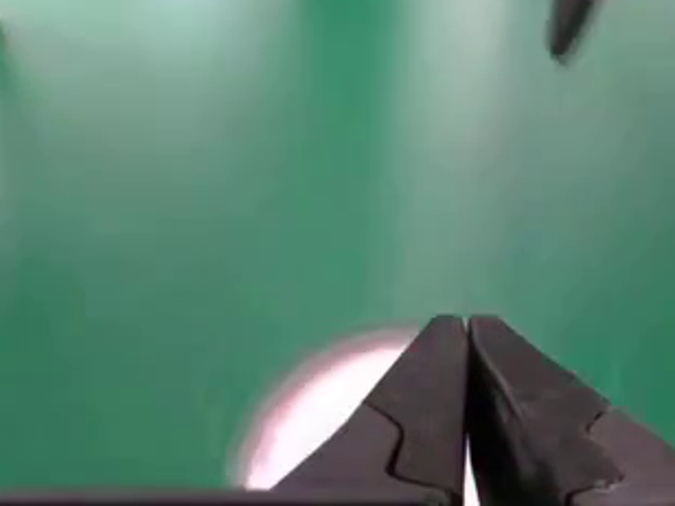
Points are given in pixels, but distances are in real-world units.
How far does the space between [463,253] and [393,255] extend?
0.025 meters

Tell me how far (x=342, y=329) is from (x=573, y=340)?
0.074 meters

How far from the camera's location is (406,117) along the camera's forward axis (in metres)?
0.308

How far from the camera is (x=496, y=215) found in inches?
10.40

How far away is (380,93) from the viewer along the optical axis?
1.051ft

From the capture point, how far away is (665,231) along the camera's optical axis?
10.09 inches

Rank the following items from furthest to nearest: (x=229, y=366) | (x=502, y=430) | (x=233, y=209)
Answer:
(x=233, y=209) > (x=229, y=366) > (x=502, y=430)

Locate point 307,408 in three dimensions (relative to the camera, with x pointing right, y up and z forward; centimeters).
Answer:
(-0.8, -4.5, 21.1)

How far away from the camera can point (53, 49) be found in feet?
1.143

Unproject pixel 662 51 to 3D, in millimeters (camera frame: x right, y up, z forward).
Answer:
(166, 103, 344)

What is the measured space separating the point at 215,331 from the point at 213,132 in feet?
0.344

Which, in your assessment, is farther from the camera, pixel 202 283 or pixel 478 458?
pixel 202 283

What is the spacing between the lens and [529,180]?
278mm

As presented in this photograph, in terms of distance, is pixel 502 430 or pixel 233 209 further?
pixel 233 209

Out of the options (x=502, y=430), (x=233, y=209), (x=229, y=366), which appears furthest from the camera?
(x=233, y=209)

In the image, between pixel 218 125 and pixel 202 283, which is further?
pixel 218 125

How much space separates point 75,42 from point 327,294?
20.4 cm

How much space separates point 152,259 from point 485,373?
0.618 feet

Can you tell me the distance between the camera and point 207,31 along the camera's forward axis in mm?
359

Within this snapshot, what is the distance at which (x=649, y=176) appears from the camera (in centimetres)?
27.8

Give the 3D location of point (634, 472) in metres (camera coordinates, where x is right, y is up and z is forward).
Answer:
(0.025, -0.019, 0.058)

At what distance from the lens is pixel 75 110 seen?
1.032 feet

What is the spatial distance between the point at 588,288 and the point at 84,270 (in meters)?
0.173
